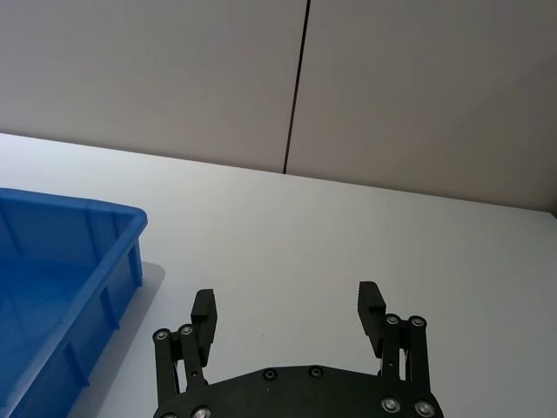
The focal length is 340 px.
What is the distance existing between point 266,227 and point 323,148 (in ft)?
0.562

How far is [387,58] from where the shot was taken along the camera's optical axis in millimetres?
437

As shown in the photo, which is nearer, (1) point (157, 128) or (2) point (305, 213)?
(2) point (305, 213)

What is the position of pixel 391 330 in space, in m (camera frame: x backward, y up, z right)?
(-0.142, -0.051, 0.048)

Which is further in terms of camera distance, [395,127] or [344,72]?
[395,127]

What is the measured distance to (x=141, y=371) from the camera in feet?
0.824

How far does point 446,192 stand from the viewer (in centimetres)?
53.9

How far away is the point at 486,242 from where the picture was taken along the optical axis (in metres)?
0.448

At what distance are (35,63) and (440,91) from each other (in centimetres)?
55.9

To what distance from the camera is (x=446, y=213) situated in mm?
494

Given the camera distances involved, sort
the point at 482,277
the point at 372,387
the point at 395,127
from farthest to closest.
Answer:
the point at 395,127 > the point at 482,277 > the point at 372,387

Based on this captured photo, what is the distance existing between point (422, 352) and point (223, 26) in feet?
1.423

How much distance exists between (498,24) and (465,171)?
19.8 centimetres

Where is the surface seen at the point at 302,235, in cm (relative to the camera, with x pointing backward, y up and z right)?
(-41.2, -3.1, 3.1)

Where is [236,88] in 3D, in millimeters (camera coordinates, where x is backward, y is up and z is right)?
(-474, 168, -56)

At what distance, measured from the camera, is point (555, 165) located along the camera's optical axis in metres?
0.496

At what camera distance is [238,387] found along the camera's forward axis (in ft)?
0.349

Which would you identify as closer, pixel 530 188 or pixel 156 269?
pixel 156 269

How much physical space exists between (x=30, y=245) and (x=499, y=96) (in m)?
0.569

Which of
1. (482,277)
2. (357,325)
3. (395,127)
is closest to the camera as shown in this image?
(357,325)

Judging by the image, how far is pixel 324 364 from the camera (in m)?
0.275

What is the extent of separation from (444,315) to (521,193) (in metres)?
0.317

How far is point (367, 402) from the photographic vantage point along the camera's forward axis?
3.91 inches
